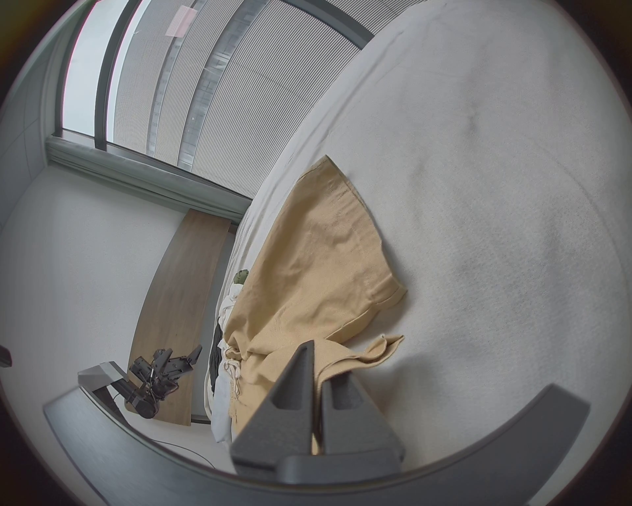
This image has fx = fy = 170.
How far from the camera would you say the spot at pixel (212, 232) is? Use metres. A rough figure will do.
Depth: 1.25 m.

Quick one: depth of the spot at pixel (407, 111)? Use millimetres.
The depth is 158 mm.

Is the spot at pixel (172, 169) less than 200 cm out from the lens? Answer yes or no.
Yes

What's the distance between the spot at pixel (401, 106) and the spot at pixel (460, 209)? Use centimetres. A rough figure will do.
19 cm

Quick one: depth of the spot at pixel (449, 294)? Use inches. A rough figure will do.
Somewhere near 3 in.

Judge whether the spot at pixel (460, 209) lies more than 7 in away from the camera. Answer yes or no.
No

